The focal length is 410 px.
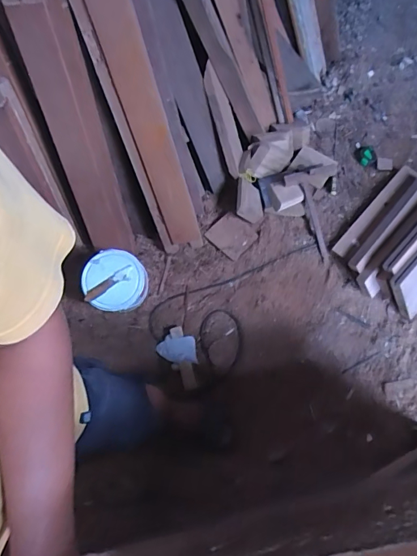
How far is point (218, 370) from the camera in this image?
135.9 centimetres

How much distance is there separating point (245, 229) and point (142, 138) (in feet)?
1.606

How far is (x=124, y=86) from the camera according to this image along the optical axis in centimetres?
104.2

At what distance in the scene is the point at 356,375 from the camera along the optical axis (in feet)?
4.283

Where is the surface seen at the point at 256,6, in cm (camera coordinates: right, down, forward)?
(14.7, -83.0, 116.9)

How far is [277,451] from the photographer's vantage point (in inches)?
49.46

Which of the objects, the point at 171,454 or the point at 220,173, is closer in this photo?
the point at 171,454

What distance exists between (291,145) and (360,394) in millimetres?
873

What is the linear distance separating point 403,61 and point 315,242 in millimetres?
907

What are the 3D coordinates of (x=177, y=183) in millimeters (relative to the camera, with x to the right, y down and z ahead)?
(-102, -308, 1305)

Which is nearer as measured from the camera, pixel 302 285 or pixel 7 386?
pixel 7 386

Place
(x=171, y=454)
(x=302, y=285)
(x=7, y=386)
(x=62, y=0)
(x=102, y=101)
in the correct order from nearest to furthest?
(x=7, y=386)
(x=62, y=0)
(x=102, y=101)
(x=171, y=454)
(x=302, y=285)

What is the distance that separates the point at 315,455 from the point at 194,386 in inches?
16.36

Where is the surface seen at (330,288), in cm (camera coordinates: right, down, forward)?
(42.2, 3.5, 139.0)

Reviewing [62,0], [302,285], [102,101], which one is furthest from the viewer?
[302,285]

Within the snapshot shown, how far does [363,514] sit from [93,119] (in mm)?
1060

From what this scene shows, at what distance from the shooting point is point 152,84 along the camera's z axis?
108.2 cm

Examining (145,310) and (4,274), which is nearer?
(4,274)

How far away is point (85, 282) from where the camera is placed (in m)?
1.216

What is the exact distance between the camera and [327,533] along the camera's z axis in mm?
610

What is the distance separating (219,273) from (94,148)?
0.574 m

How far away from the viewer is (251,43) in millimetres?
1241

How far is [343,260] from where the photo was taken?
138.2 cm
